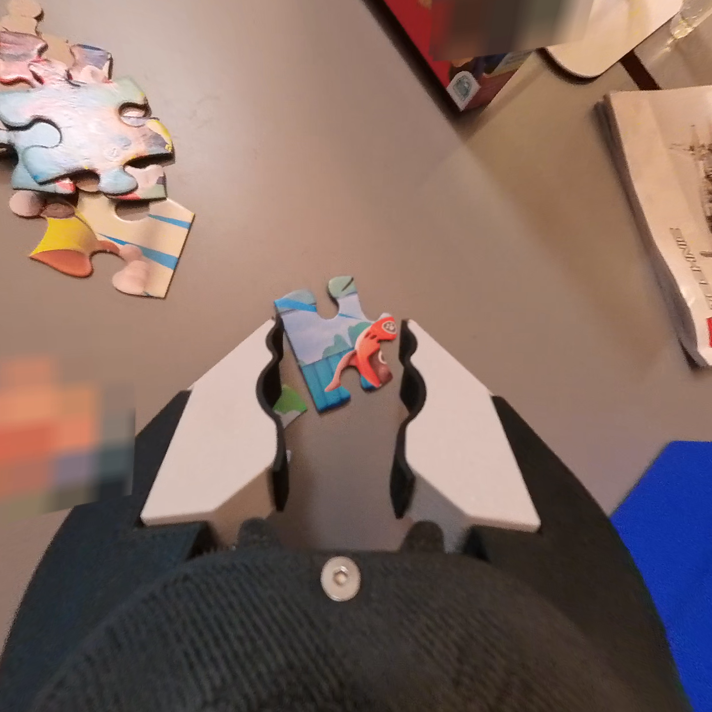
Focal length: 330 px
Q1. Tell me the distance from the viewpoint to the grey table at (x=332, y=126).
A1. 18 centimeters.

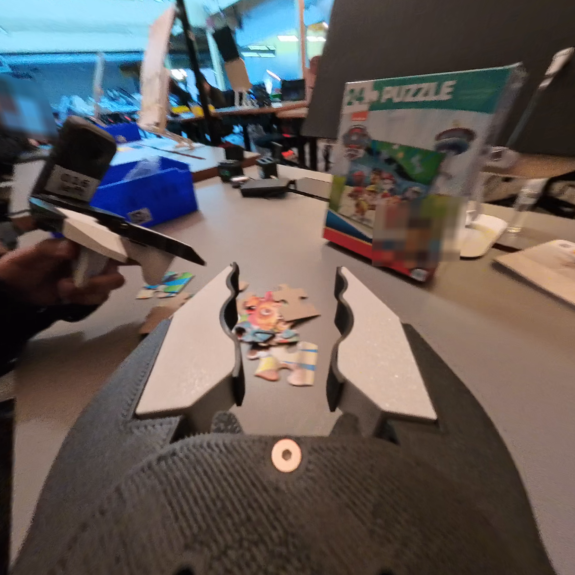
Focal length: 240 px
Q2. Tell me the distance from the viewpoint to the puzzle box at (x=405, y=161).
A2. 29 centimeters.

